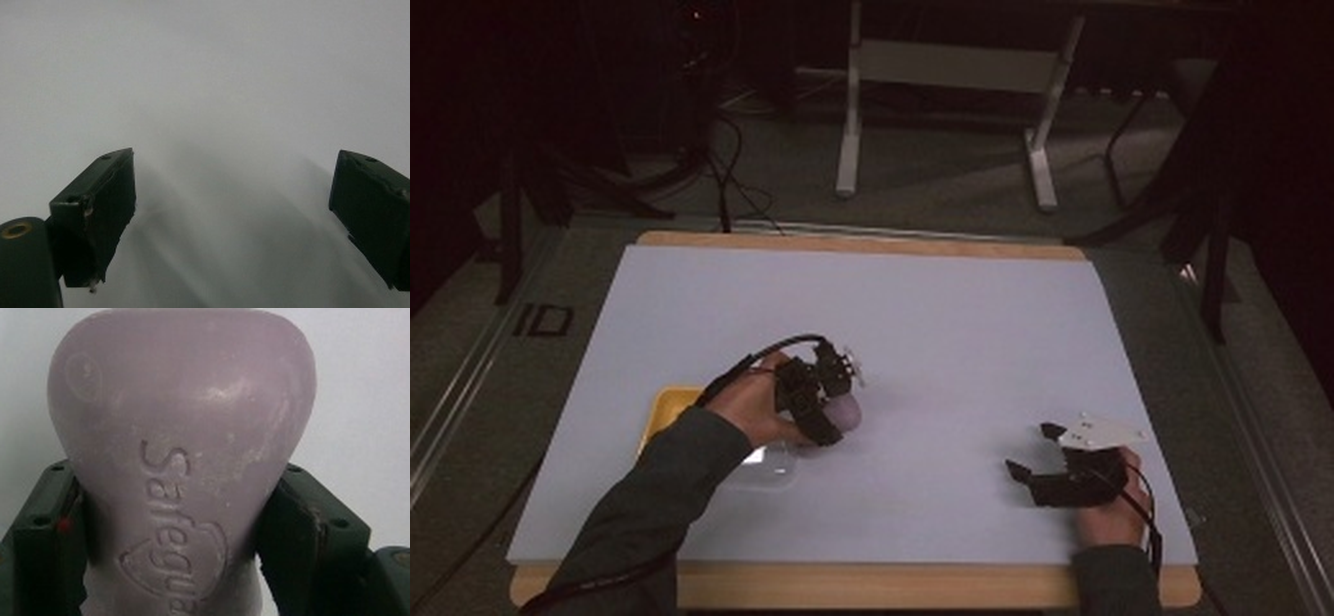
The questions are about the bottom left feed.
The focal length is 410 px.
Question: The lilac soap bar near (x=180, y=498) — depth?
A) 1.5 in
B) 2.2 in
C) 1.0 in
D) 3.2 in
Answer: D)

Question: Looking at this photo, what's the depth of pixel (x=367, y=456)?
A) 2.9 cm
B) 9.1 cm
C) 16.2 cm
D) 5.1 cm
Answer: C)

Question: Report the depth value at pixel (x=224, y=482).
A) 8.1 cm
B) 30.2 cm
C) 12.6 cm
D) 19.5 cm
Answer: A)

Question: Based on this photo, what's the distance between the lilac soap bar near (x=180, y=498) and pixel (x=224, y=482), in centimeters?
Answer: 0.9 cm.

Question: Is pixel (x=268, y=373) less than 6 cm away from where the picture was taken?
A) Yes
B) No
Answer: B)

